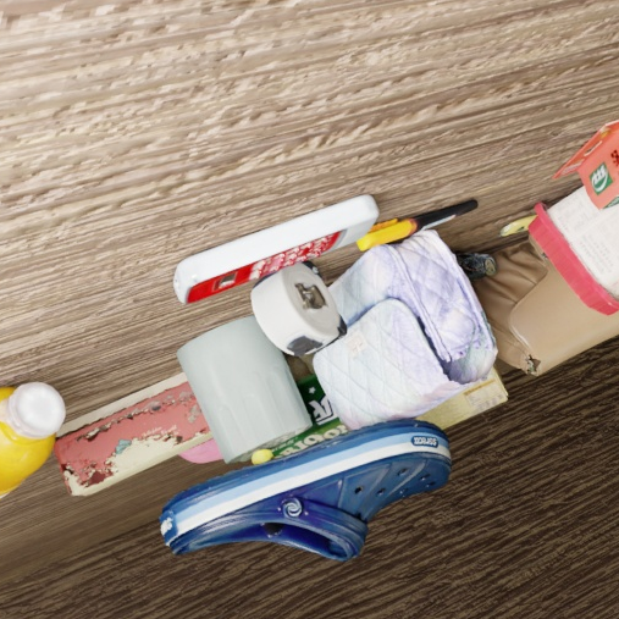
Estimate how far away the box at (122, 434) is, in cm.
105.5
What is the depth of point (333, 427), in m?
1.06
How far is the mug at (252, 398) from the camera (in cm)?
95.9
